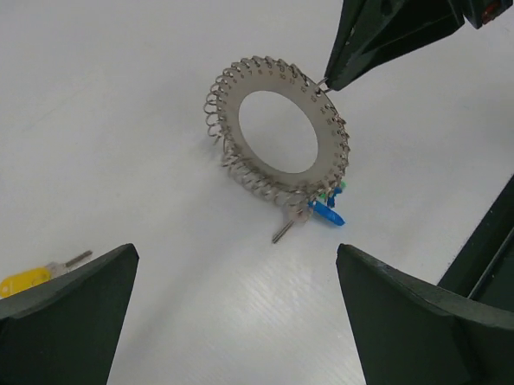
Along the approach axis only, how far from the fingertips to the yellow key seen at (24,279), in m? The yellow key seen at (24,279): 0.073 metres.
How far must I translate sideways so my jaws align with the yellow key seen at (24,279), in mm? Something like 203 millimetres to the left.
